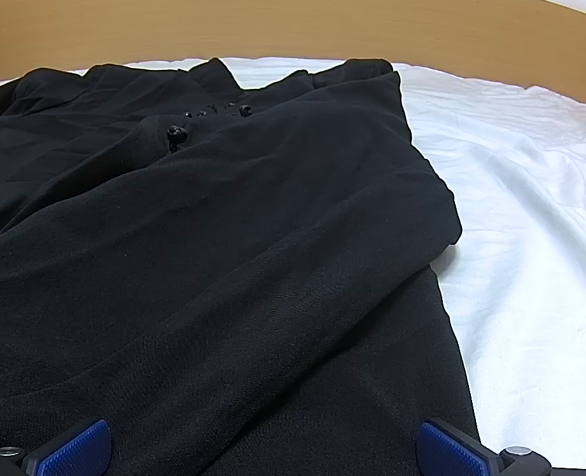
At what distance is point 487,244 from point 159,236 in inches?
7.45

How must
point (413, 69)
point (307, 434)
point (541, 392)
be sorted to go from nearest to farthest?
point (307, 434), point (541, 392), point (413, 69)

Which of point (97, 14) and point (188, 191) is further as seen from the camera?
point (97, 14)

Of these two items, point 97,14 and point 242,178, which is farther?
point 97,14

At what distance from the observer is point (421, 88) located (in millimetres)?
725

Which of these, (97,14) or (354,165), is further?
(97,14)

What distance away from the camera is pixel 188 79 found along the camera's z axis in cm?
52.7

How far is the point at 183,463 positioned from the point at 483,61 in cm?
96.9

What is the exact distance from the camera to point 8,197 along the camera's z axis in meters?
0.223

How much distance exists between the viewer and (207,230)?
7.84 inches

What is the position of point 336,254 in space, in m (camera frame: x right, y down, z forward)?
(0.017, 0.006, 0.191)

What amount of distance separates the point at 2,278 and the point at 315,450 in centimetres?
12.0

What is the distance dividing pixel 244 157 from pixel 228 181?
28 millimetres

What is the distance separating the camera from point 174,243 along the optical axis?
0.610 ft

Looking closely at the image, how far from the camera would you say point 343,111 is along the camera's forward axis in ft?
1.043

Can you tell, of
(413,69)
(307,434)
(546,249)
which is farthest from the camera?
(413,69)

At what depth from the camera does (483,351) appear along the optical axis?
0.185m

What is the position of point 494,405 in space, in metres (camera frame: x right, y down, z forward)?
(0.076, 0.059, 0.159)

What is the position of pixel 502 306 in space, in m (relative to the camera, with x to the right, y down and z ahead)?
(0.102, 0.030, 0.216)

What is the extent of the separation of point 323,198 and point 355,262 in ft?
0.212

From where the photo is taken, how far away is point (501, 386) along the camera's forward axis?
167 millimetres

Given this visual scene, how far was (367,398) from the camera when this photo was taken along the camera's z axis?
0.483ft

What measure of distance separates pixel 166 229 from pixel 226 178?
4.9 cm
